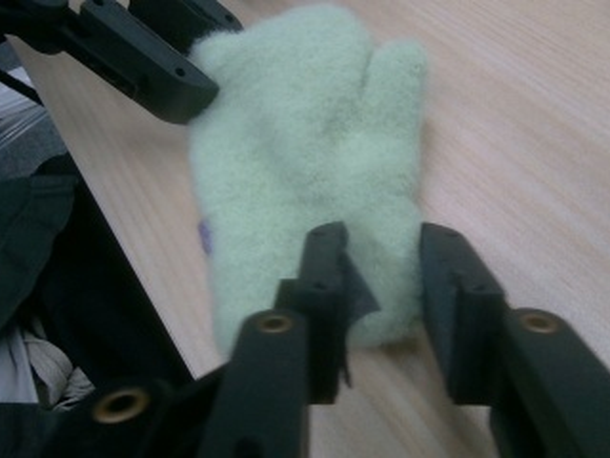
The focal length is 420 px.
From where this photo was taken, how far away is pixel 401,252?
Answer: 3.5 inches
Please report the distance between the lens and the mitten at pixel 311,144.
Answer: 3.9 inches
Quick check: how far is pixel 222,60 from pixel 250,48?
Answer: 0.4 inches
